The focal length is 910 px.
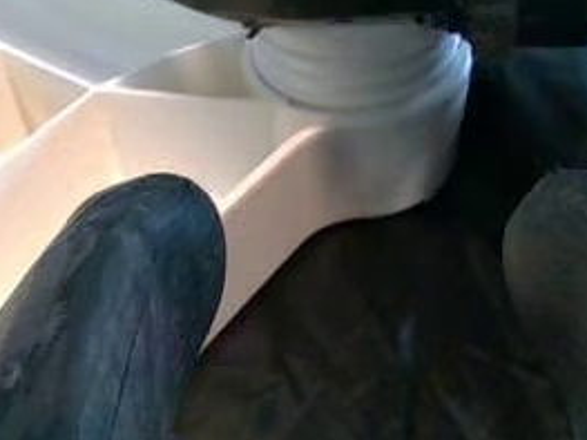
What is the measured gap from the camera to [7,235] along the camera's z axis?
181 millimetres

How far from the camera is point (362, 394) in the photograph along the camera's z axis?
0.572ft

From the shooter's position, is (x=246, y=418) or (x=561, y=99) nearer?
(x=246, y=418)

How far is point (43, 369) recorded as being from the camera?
0.063 meters

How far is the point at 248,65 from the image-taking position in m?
0.199

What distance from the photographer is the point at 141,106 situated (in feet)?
0.633

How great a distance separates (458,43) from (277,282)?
0.210 ft

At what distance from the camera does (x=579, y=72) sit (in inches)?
8.95

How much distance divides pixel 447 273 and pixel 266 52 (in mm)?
60

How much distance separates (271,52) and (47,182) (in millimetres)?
53

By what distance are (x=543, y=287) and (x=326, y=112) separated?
0.325 ft

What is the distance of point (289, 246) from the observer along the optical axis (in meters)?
0.195

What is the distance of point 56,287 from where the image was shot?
71mm

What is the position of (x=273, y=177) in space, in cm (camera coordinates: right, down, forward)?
(-0.4, -0.8, 17.8)

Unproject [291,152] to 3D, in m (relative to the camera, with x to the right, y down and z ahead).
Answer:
(0.000, -0.013, 0.180)

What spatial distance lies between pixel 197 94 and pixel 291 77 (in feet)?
0.087

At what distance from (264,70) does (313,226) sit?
0.036 metres

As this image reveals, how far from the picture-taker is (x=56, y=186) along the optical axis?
0.623 feet

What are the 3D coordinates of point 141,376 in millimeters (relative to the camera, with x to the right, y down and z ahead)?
(-12, 12, 71)
